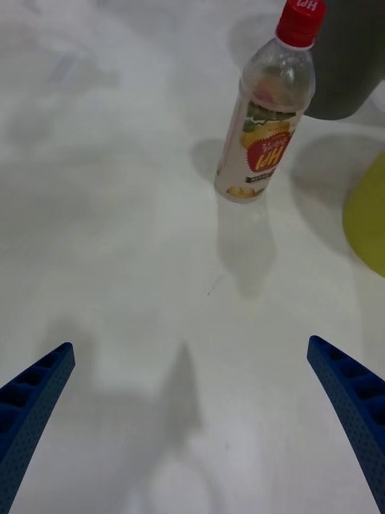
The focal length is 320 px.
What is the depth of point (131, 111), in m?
0.451
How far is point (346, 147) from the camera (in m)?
0.466
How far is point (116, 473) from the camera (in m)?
0.267
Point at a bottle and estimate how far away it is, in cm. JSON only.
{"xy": [265, 120], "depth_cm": 28.4}
